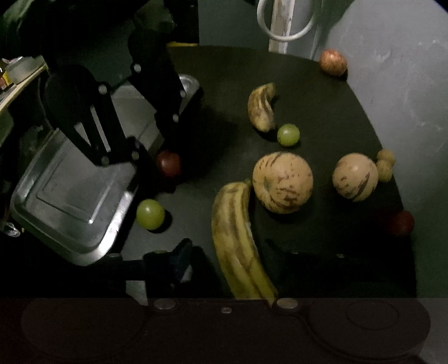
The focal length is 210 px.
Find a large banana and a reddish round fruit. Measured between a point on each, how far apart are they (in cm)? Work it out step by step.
Large banana: pixel (248, 279), depth ≈ 13.0 cm
Reddish round fruit: pixel (168, 162), depth ≈ 18.9 cm
Difference across the image ≈ 10.9 cm
Depth difference = 18.9 - 13.0 = 5.9 cm
Straight-line distance = √(difference across the image² + depth difference²) = √(10.9² + 5.9²) = 12.4 cm
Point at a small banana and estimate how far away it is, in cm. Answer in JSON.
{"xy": [260, 97], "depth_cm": 24.1}
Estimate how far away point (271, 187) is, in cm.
16.0
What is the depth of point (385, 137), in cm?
24.8
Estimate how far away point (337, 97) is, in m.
0.313
